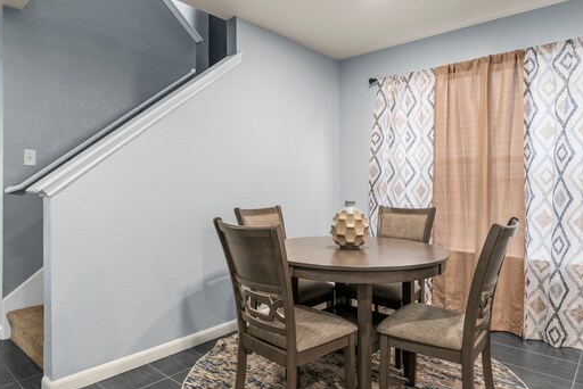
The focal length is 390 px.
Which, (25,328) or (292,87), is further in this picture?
(292,87)

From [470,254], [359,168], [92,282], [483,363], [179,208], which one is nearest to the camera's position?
[483,363]

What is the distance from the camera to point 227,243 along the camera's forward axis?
6.05 ft

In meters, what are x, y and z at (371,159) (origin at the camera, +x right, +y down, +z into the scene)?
(0.81, -0.35, 3.89)

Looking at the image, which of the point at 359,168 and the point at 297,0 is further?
the point at 359,168

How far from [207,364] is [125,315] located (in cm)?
60

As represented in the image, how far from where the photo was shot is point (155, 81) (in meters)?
3.79

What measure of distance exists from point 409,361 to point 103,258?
1.88 m

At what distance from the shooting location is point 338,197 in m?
4.22

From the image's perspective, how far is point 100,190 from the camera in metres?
2.32

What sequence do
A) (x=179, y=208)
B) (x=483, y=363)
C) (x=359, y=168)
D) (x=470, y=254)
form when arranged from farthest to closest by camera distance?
(x=359, y=168) → (x=470, y=254) → (x=179, y=208) → (x=483, y=363)

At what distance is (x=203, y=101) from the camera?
2.88 metres

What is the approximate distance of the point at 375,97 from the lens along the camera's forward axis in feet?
12.8

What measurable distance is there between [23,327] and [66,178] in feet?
4.07

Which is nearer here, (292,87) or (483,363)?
(483,363)

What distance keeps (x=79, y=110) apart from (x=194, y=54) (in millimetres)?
1392

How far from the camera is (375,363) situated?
2.50m

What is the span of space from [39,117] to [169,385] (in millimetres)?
2273

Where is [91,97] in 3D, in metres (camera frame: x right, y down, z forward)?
(-1.73, -0.84, 3.37)

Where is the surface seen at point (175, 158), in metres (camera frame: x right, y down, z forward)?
(-0.80, -0.25, 2.70)

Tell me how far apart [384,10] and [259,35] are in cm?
105

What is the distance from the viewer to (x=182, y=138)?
2742mm

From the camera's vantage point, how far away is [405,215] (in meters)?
2.94
